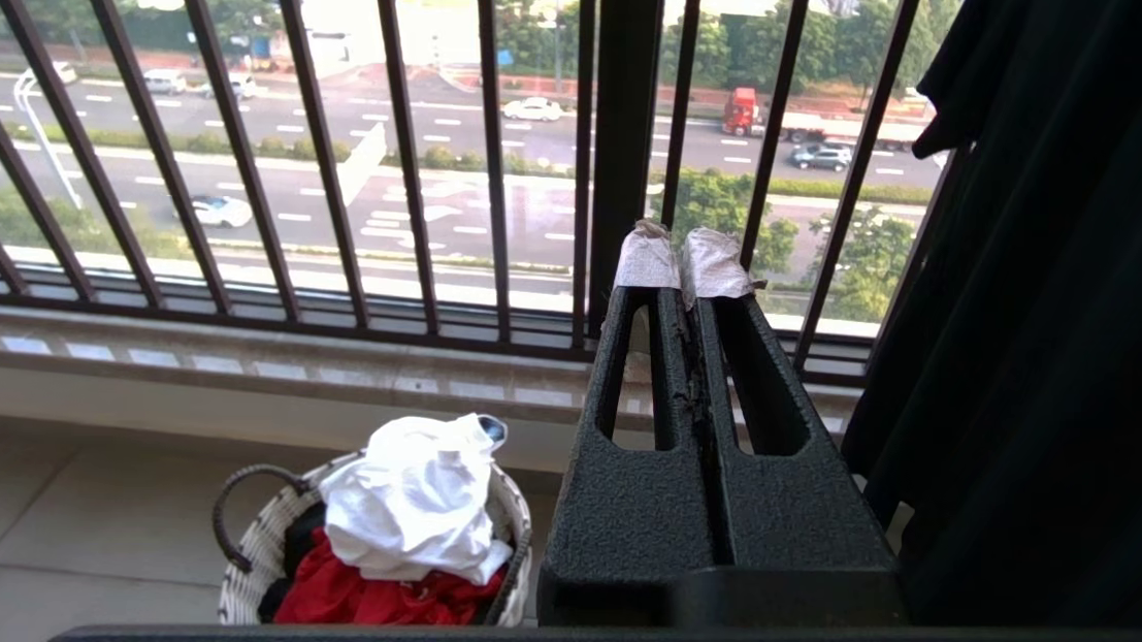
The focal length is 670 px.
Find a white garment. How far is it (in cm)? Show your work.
Location: (409, 526)
Edges: (326, 505), (486, 499)
Size in the image = √((486 − 326)² + (505 − 499)²) = 160 px
Actual size ≈ 19.0 cm
Distance from the camera = focal length × actual size / size in the image = 670 × 19.0 / 160 = 79.6 cm
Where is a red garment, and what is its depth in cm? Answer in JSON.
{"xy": [331, 597], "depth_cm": 79.1}
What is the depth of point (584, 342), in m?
1.27
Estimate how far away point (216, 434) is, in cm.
137.9
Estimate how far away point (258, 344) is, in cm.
131.9
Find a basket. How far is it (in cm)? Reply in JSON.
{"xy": [253, 571], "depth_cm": 83.8}
